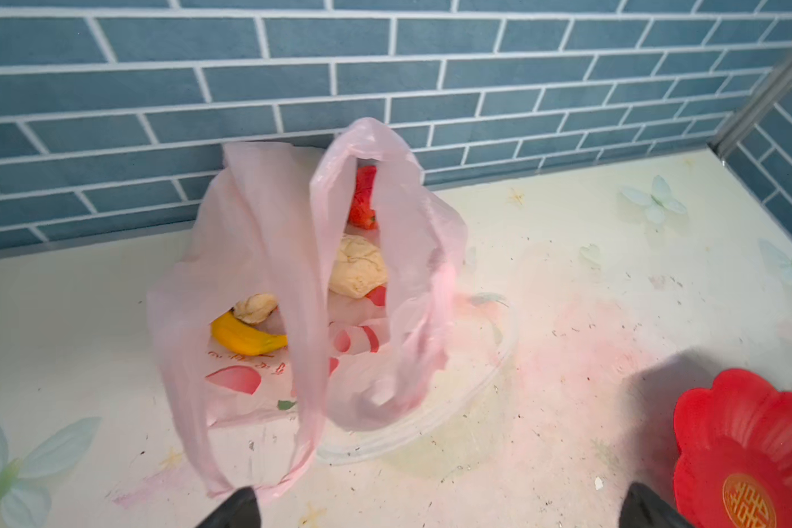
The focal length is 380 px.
Would the pale-pink plastic bag at [274, 212] be left of centre in a horizontally flipped copy of this image?
a) yes
b) no
Answer:
b) no
If this image were split down the middle into two tiles, which tile would hold the yellow banana at [247, 341], right or left?
a) right
b) left
Answer:
b) left
